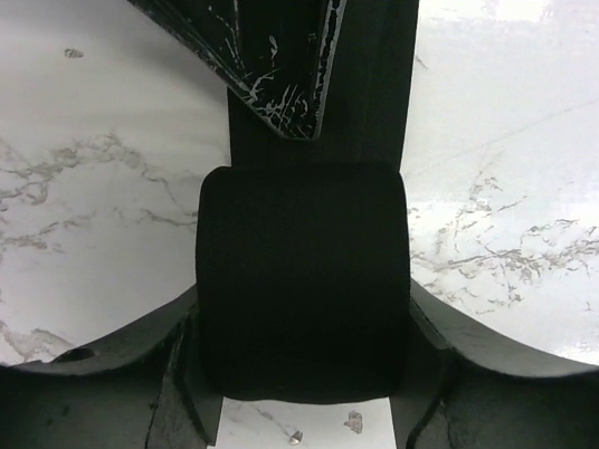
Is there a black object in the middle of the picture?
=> Yes, there is
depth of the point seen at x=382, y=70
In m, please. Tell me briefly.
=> Depth: 0.143m.
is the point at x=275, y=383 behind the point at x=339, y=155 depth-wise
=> No
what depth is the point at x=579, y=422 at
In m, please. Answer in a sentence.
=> The camera is 0.042m from the point at x=579, y=422.
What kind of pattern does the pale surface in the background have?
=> Marble-like veining
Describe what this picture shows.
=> Black gripper fingers reach in from the bottom around a smooth black object, with a scuffed black part at the top, above a white surface with grey-brown veins.
